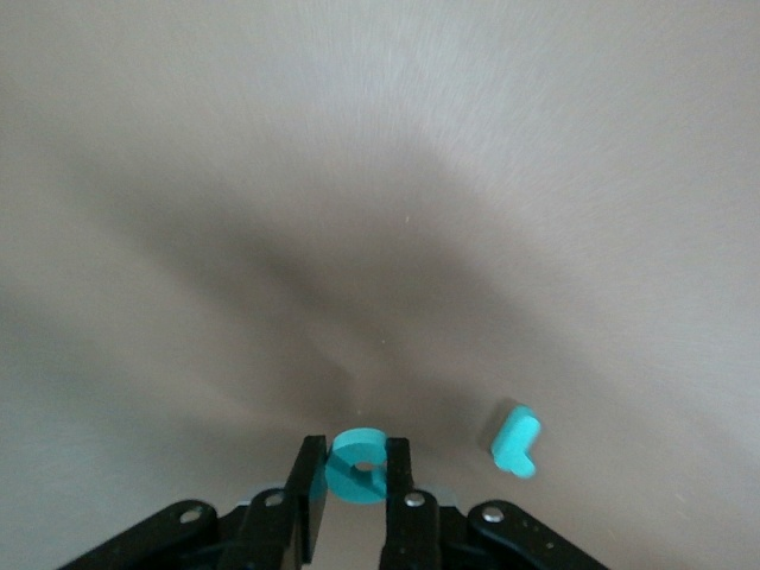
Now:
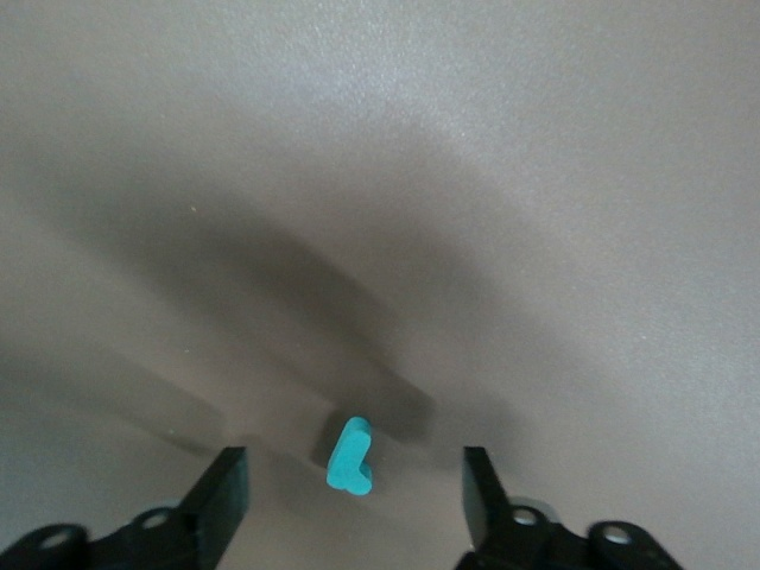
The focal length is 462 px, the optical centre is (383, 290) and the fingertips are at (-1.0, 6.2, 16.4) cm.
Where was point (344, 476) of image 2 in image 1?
[511, 459]
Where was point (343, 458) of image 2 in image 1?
[511, 443]
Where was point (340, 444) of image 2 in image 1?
[507, 430]
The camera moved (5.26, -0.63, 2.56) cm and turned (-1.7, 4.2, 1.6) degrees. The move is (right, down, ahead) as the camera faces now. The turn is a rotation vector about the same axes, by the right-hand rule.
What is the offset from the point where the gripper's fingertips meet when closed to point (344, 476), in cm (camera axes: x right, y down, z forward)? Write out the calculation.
Same point in image 1: (511, 459)
Lens distortion: small
Corrected for the turn = (511, 459) rotated by (1.7, -4.2, -1.6) degrees = (478, 438)
Parallax in x = 478 - 344 = 134 px
Pixels from centre = 478 - 383 = 95 px
Depth = (focal length * move right - pixels from centre * move ahead) / parallax = (462 * 5.26 - 95 * 2.56) / 134 = (2430.12 - 243.2) / 134 = 2186.92 / 134 = 16.3 cm
Right of the camera = (x - centre x) * depth / focal length = (344 - 383) * 16.3 / 462 = -1.4 cm
Down from the camera = (y - centre y) * depth / focal length = (476 - 290) * 16.3 / 462 = 6.6 cm
From the fingertips = (right, down, depth) - fingertips = (-1.4, 6.6, 16.3) - (-1.0, 6.2, 16.4) = (-0.4, 0.4, -0.1) cm
Between the fingers? yes
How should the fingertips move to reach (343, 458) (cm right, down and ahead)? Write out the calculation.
Same point in image 1: (511, 443)
Lens distortion: small
Corrected for the turn = (511, 443) rotated by (1.7, -4.2, -1.6) degrees = (478, 422)
Parallax in x = 478 - 343 = 135 px
Pixels from centre = 478 - 383 = 95 px
Depth = (focal length * move right - pixels from centre * move ahead) / parallax = (462 * 5.26 - 95 * 2.56) / 135 = (2430.12 - 243.2) / 135 = 2186.92 / 135 = 16.2 cm
Right of the camera = (x - centre x) * depth / focal length = (343 - 383) * 16.2 / 462 = -1.4 cm
Down from the camera = (y - centre y) * depth / focal length = (458 - 290) * 16.2 / 462 = 5.9 cm
From the fingertips = (right, down, depth) - fingertips = (-1.4, 5.9, 16.2) - (-1.0, 6.2, 16.4) = (-0.4, -0.3, -0.2) cm
Between the fingers? yes
